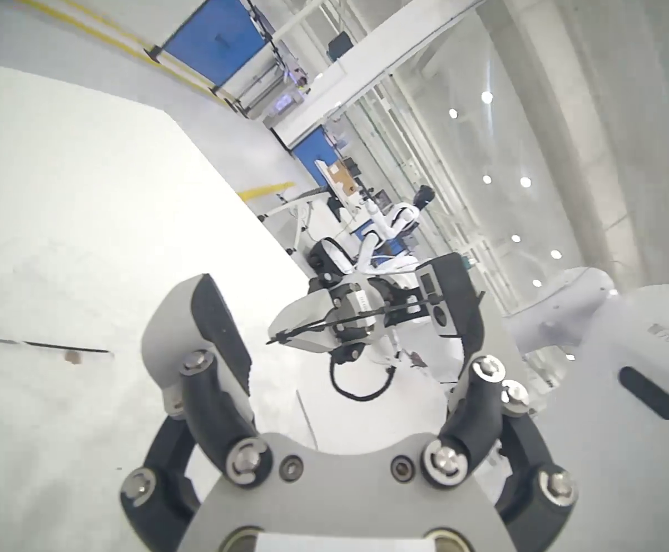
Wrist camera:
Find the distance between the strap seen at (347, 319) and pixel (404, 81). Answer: 5.912 m
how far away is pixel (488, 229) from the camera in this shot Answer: 5.374 m
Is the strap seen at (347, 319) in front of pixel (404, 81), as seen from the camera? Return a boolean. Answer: true
